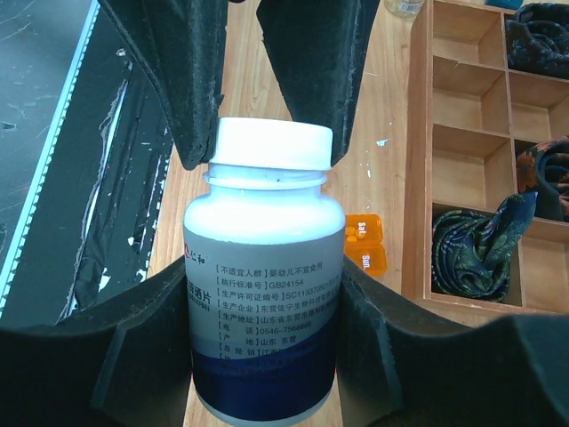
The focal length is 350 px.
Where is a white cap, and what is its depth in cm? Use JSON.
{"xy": [253, 142], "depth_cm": 8.6}
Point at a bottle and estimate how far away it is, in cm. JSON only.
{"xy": [263, 235], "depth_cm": 8.6}
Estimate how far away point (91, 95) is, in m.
0.372
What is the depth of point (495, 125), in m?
0.370
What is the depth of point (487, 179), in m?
0.370
